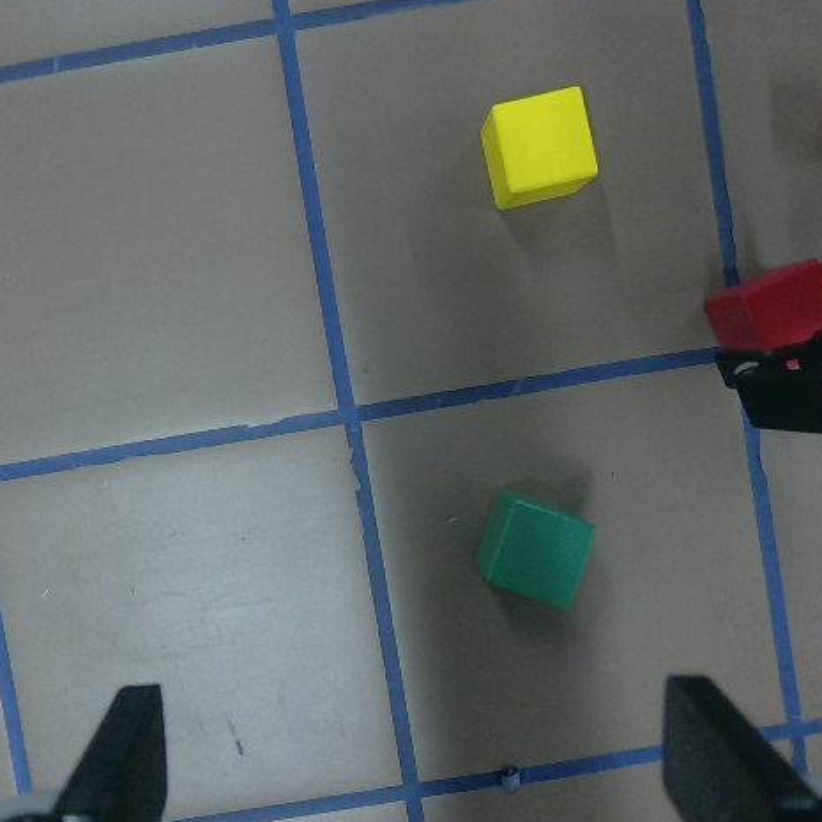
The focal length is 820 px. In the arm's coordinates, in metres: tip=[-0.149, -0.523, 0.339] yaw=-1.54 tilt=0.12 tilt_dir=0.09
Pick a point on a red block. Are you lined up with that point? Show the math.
Red block: pixel (776, 308)
Where the gripper would land: (374, 499)
Error right in the image ≈ 0.219 m
Error up in the image ≈ 0.104 m
Image right, in the arm's axes = (cos(yaw), sin(yaw)) = (cos(-1.54), sin(-1.54)) = (0.031, -1.000)
Image up, in the arm's axes = (-sin(yaw), cos(yaw)) = (1.000, 0.031)
Move = error right × image right + error up × image up = 0.219 × (0.031, -1.000) + 0.104 × (1.000, 0.031) = (0.111, -0.216) m
Goal = tip + move = (-0.149, -0.523) + (0.111, -0.216) = (-0.038, -0.739) m
Distance to move = √(0.111² + (-0.216)²) = 0.243 m
Lined up (within 0.02 m)? 0.243 ≥ 0.02, so no
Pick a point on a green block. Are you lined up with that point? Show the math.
Green block: pixel (534, 552)
Where the gripper would land: (374, 499)
Error right in the image ≈ 0.086 m
Error up in the image ≈ -0.026 m
Image right, in the arm's axes = (cos(yaw), sin(yaw)) = (cos(-1.54), sin(-1.54)) = (0.031, -1.000)
Image up, in the arm's axes = (-sin(yaw), cos(yaw)) = (1.000, 0.031)
Move = error right × image right + error up × image up = 0.086 × (0.031, -1.000) + (-0.026) × (1.000, 0.031) = (-0.023, -0.087) m
Goal = tip + move = (-0.149, -0.523) + (-0.023, -0.087) = (-0.172, -0.610) m
Distance to move = √((-0.023)² + (-0.087)²) = 0.090 m
Lined up (within 0.02 m)? 0.090 ≥ 0.02, so no
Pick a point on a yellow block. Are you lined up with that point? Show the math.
Yellow block: pixel (538, 144)
Where the gripper would land: (374, 499)
Error right in the image ≈ 0.092 m
Error up in the image ≈ 0.197 m
Image right, in the arm's axes = (cos(yaw), sin(yaw)) = (cos(-1.54), sin(-1.54)) = (0.031, -1.000)
Image up, in the arm's axes = (-sin(yaw), cos(yaw)) = (1.000, 0.031)
Move = error right × image right + error up × image up = 0.092 × (0.031, -1.000) + 0.197 × (1.000, 0.031) = (0.200, -0.086) m
Goal = tip + move = (-0.149, -0.523) + (0.200, -0.086) = (0.051, -0.609) m
Distance to move = √(0.200² + (-0.086)²) = 0.218 m
Lined up (within 0.02 m)? 0.218 ≥ 0.02, so no
